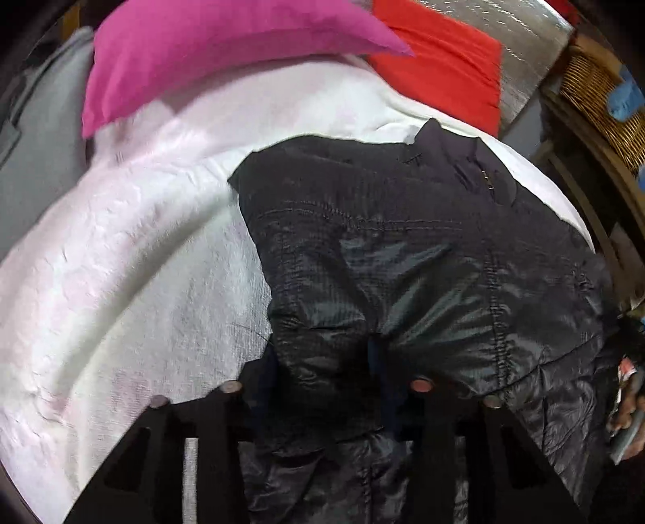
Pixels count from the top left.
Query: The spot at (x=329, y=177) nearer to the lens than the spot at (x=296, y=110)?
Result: yes
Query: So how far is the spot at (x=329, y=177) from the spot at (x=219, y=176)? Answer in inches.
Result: 4.4 inches
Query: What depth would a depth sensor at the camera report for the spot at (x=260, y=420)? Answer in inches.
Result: 2.8 inches
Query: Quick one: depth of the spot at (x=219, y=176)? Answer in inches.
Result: 7.7 inches
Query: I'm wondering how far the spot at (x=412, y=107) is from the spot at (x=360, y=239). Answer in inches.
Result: 13.5 inches
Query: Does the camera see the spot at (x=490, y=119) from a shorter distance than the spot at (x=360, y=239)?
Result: no
